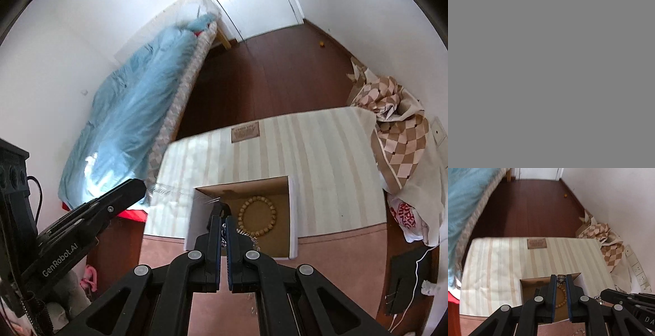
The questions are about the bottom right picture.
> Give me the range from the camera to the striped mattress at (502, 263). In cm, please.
35.4 centimetres
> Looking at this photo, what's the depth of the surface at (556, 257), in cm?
40.6 centimetres
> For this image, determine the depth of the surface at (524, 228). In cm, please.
107.9 centimetres
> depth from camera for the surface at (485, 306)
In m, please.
0.260 metres
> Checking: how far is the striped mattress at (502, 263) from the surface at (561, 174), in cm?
235.3 centimetres
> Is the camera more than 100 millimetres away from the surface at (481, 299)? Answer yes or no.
Yes
